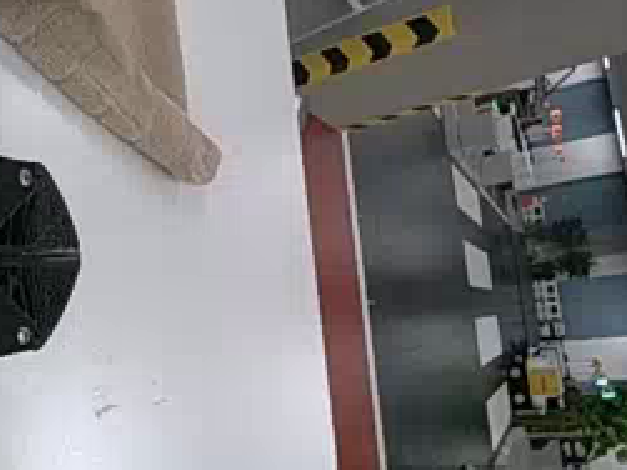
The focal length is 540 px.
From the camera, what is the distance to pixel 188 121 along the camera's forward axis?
1.315ft

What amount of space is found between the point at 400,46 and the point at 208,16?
1926 millimetres

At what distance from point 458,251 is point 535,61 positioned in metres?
3.964

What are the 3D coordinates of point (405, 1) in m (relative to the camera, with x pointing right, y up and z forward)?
(0.358, 0.923, 2.212)

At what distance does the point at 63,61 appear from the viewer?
1.012ft

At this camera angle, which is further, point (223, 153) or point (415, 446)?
point (415, 446)

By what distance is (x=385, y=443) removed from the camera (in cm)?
313.6

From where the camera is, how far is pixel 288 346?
52.0 cm

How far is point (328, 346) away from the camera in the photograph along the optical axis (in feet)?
8.558

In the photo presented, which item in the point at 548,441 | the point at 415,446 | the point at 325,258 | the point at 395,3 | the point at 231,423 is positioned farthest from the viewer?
the point at 548,441

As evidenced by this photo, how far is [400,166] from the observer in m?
4.533

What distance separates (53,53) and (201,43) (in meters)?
0.192

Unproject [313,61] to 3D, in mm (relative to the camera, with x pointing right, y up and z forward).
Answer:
(-7, 761, 2415)

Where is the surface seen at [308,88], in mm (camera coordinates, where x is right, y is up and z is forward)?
(-31, 690, 2598)

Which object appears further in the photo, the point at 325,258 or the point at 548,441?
the point at 548,441

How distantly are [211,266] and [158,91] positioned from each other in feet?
0.462

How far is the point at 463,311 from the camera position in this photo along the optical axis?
239.17 inches

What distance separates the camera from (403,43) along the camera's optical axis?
227.5cm

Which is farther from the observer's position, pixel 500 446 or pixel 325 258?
pixel 500 446

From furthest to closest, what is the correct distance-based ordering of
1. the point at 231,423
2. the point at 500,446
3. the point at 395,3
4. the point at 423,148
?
the point at 500,446
the point at 423,148
the point at 395,3
the point at 231,423

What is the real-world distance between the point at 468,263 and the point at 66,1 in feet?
22.448

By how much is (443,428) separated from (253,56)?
173.08 inches

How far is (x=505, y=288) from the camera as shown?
995.2cm
